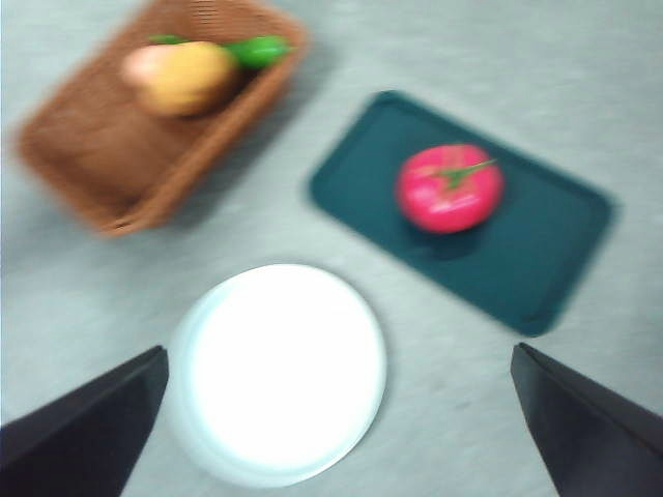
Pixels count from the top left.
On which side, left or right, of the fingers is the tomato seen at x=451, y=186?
right
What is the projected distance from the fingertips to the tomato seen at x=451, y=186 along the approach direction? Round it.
28 cm
